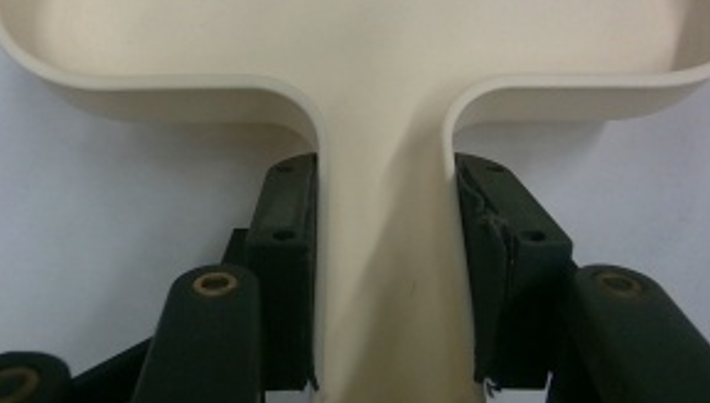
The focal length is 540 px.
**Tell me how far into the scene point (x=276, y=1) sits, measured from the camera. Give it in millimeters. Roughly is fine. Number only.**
128

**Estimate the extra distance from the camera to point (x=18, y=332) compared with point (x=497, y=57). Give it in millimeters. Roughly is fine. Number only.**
25

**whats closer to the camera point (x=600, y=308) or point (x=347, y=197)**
point (x=600, y=308)

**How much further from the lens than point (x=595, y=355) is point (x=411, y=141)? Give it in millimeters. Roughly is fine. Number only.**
47

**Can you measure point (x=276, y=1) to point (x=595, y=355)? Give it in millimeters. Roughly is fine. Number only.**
105

